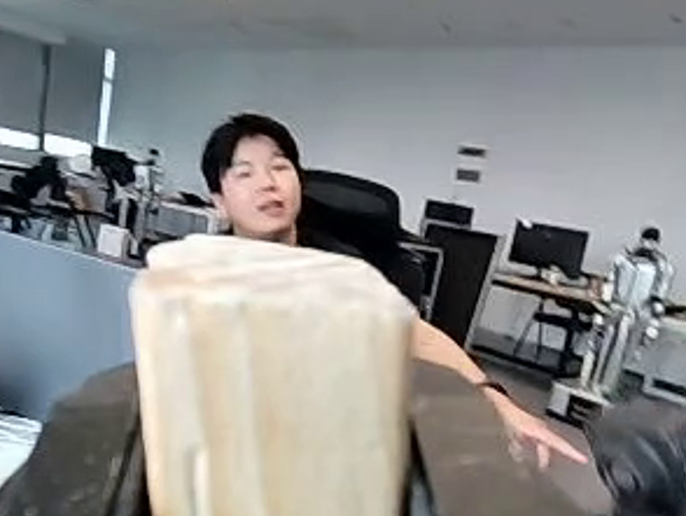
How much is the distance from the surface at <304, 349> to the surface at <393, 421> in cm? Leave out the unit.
1.1
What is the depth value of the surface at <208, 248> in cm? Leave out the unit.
7.9
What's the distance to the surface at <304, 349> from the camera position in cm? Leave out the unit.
6.3
